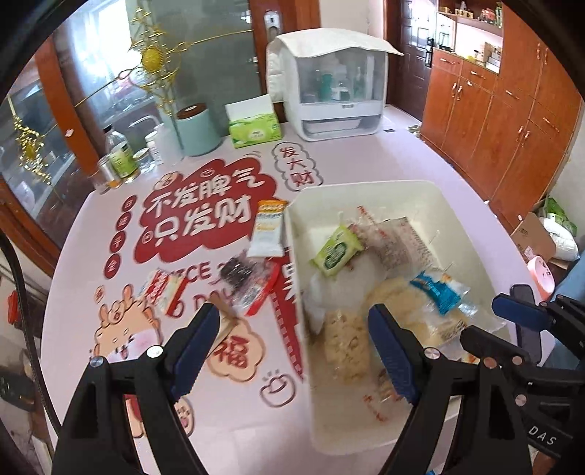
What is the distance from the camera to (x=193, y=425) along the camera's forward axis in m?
0.203

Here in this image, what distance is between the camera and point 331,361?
223mm

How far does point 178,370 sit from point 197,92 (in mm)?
705

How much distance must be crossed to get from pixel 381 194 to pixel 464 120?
5.937 feet

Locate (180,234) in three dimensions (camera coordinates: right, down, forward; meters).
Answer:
(-0.210, -0.026, 0.391)

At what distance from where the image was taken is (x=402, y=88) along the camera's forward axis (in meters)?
2.166

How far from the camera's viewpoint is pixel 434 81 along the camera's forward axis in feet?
4.149

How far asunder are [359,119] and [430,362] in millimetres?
594

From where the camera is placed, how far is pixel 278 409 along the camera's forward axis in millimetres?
219

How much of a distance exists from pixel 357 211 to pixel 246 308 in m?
0.221

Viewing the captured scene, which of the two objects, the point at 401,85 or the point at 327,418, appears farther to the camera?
the point at 401,85

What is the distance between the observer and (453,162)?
4.958 feet

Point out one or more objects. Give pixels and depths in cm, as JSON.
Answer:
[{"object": "bin", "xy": [369, 186], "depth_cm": 30.2}, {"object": "white dish cabinet", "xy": [331, 99], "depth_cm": 44.0}, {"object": "green tissue box", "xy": [255, 129], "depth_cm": 51.5}, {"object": "counter", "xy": [366, 161], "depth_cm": 47.5}]

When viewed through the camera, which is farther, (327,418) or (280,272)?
(280,272)

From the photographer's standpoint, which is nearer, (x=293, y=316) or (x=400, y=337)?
(x=400, y=337)

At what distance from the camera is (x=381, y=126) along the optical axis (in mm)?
582

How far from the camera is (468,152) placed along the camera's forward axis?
129.4 centimetres

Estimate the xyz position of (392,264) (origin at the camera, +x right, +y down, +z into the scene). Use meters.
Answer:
(0.134, 0.022, 0.275)
